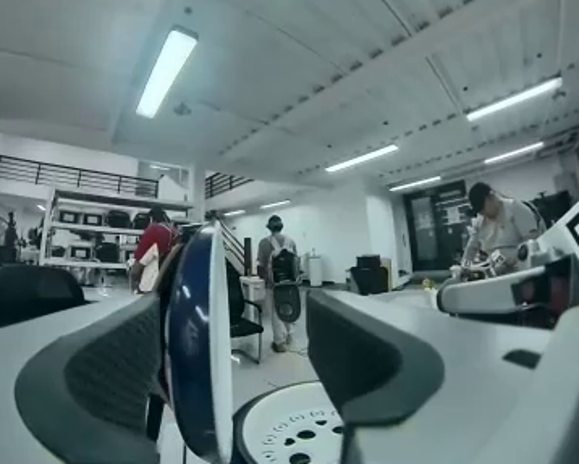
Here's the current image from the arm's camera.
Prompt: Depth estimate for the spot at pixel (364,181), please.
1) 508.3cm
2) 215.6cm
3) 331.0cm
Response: 1

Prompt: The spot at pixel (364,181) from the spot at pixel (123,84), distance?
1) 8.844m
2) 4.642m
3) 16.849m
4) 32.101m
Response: 2

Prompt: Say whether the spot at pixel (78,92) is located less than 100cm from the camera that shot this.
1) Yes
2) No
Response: 2

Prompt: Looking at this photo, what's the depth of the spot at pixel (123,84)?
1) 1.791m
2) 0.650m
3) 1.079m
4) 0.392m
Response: 1

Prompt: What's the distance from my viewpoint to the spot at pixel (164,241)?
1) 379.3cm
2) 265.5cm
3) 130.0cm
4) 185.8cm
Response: 4

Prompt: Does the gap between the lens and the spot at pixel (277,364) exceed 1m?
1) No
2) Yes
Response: 2

